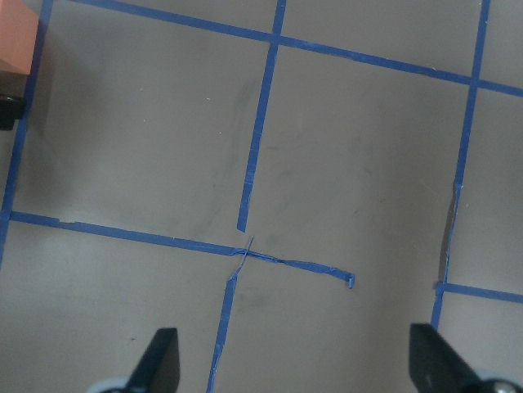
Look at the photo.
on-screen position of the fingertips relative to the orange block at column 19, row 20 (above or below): below
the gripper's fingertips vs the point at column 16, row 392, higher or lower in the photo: higher
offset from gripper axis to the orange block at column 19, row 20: 25 cm left, 20 cm up
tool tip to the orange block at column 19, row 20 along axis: 23 cm
